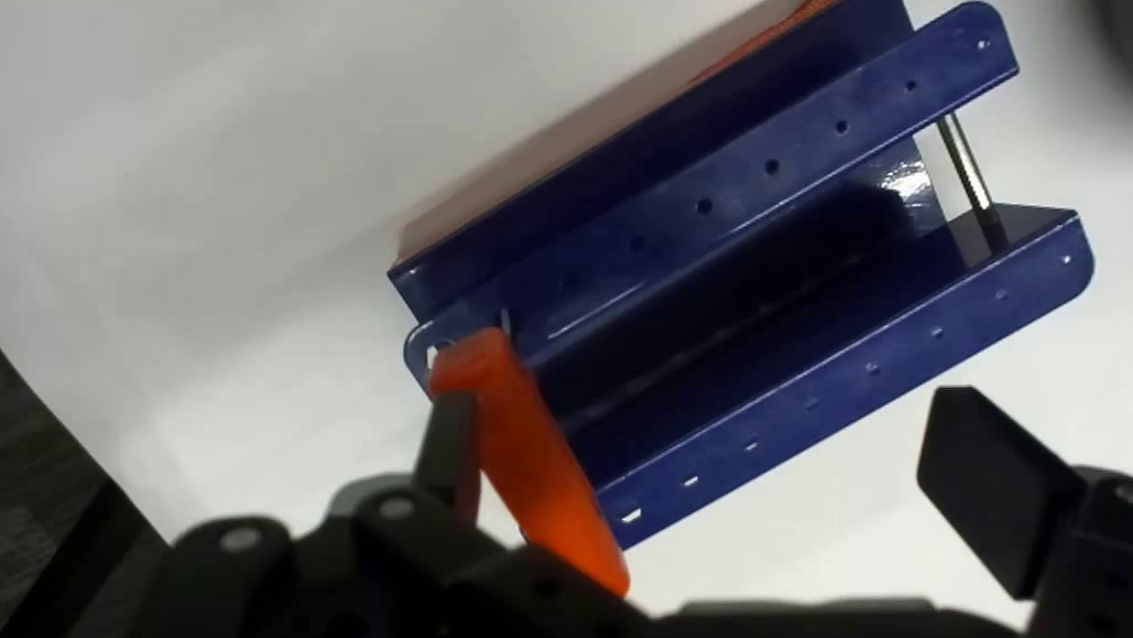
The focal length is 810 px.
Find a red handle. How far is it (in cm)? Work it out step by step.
Pixel: (535, 463)
Endpoints: (498, 494), (570, 450)
Size in pixels = sqrt((570 - 498)^2 + (494 - 450)^2) = 84 px
Physical size ≈ 1.8 cm
Distance = focal length * physical size / size in pixels = 810 * 1.8 / 84 = 17.4 cm
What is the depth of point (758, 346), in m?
0.299
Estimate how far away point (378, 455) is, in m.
0.321
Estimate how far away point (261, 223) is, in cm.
29.6
